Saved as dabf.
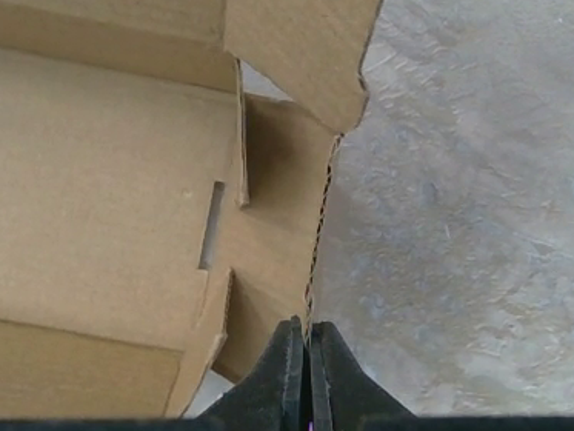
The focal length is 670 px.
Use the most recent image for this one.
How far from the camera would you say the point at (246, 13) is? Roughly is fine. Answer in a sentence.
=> The range from the camera to the point at (246, 13) is 14 centimetres.
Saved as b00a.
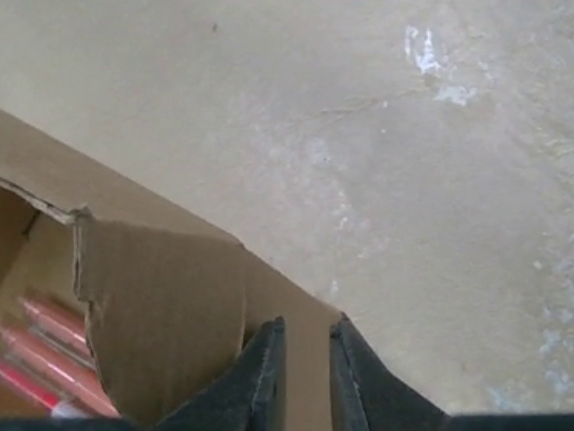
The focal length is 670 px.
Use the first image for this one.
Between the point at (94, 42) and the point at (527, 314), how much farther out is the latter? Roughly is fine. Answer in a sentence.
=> Depth-wise, the point at (527, 314) exceeds the point at (94, 42) by 3 centimetres.
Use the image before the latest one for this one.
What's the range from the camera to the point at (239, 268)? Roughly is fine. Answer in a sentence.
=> The point at (239, 268) appears at a camera distance of 21 centimetres.
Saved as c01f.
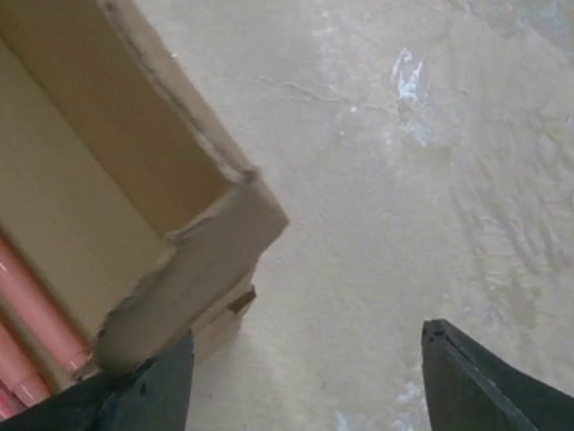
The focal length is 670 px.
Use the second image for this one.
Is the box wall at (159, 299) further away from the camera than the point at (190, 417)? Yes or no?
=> yes
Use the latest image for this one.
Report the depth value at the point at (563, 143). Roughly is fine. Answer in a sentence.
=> From where the picture was taken, the point at (563, 143) is about 28 centimetres away.
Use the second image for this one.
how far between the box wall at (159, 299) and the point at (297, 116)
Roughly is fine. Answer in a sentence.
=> In the real scene, the box wall at (159, 299) and the point at (297, 116) are separated by 19 centimetres, point to point.
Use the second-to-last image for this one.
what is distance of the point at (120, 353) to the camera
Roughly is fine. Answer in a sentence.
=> The camera sees the point at (120, 353) at a depth of 11 centimetres.
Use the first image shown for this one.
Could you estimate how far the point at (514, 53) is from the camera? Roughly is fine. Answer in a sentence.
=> As far as I can tell, the point at (514, 53) is 21 centimetres from the camera.
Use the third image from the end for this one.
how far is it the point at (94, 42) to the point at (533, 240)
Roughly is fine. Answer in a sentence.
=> distance from the point at (94, 42) to the point at (533, 240) is roughly 15 centimetres
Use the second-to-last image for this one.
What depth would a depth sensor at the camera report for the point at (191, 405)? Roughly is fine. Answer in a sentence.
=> The z-distance from the camera to the point at (191, 405) is 9 centimetres.
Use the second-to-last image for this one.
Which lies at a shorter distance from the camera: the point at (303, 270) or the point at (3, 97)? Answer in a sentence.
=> Of the point at (303, 270) and the point at (3, 97), the shallower in depth is the point at (303, 270).
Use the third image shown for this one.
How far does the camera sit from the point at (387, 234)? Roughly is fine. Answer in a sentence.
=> Relative to the camera, the point at (387, 234) sits at a depth of 27 centimetres.
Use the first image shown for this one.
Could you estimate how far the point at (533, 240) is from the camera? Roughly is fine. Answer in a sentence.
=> The point at (533, 240) has a depth from the camera of 21 centimetres.
